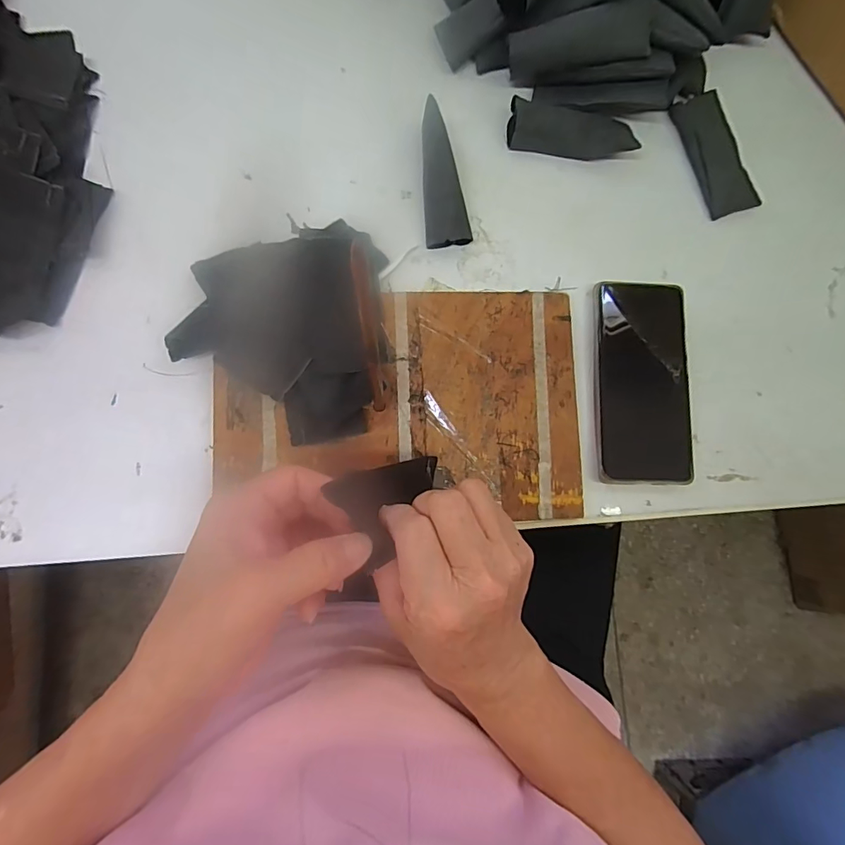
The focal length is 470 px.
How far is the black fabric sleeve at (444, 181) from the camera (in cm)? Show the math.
Edges: (431, 94), (441, 248)
Actual size: about 12.2 cm
Size in pixels = sqrt((441 - 431)^2 + (248 - 94)^2) = 154 px
Depth = focal length * actual size / size in pixels = 470 * 12.2 / 154 = 37.2 cm
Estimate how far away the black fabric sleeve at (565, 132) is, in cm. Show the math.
Edges: (507, 123), (640, 145)
Actual size: about 11.1 cm
Size in pixels = sqrt((640 - 507)^2 + (145 - 123)^2) = 135 px
Depth = focal length * actual size / size in pixels = 470 * 11.1 / 135 = 38.6 cm
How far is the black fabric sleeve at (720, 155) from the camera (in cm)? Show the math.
Edges: (690, 98), (737, 212)
Actual size: about 10.5 cm
Size in pixels = sqrt((737 - 690)^2 + (212 - 98)^2) = 123 px
Depth = focal length * actual size / size in pixels = 470 * 10.5 / 123 = 40.1 cm
